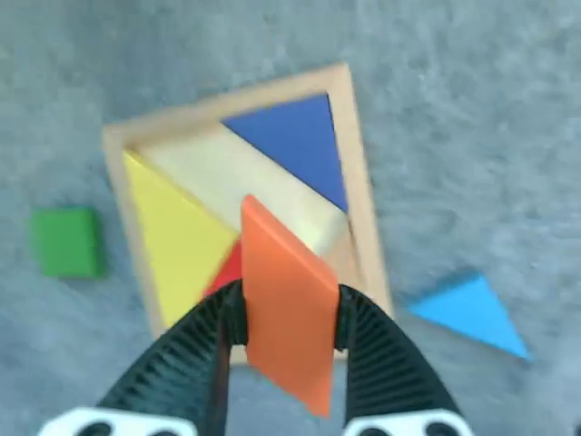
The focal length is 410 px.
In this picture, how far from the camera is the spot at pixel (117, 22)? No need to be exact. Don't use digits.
twenty centimetres

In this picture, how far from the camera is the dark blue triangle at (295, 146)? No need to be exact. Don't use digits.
seventeen centimetres

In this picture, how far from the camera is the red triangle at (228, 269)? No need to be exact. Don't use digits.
nineteen centimetres

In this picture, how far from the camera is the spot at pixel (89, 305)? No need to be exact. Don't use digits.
twenty-three centimetres

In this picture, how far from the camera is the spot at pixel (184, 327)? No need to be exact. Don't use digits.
ten centimetres

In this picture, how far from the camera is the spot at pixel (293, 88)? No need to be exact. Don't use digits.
seventeen centimetres

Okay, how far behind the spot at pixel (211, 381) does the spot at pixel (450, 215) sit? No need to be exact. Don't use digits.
eight centimetres

